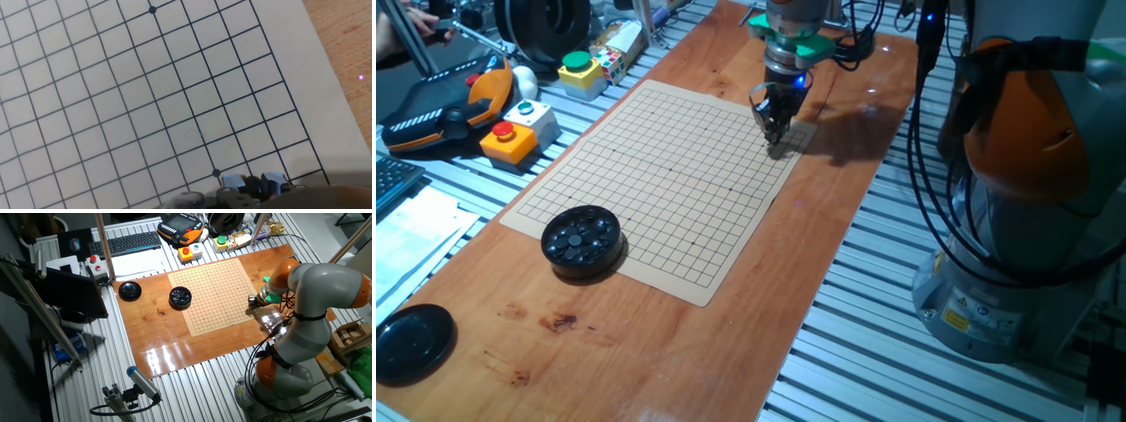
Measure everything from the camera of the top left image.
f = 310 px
- Tell me the distance between the camera and the surface at (x=96, y=79).
1. 50.9 cm
2. 103.8 cm
3. 12.3 cm
4. 25.0 cm
- 4
- So how far away from us is the surface at (x=204, y=157) in this picture?
1. 23.0 cm
2. 46.0 cm
3. 183.8 cm
4. 92.0 cm
- 1
- What's the camera's distance to the surface at (x=146, y=201)?
1. 33.7 cm
2. 48.2 cm
3. 23.5 cm
- 3
- The surface at (x=315, y=40) is how far from the camera?
1. 22.4 cm
2. 43.8 cm
- 1
- Is the gap between the camera and the surface at (x=186, y=93) smaller than 46 cm?
1. Yes
2. No
- 1
- please estimate depth for the surface at (x=74, y=28)
1. 10.5 cm
2. 25.7 cm
3. 40.1 cm
4. 16.4 cm
- 2
- What's the distance to the surface at (x=22, y=101) from the camera position?
1. 118.6 cm
2. 55.4 cm
3. 25.8 cm
- 3
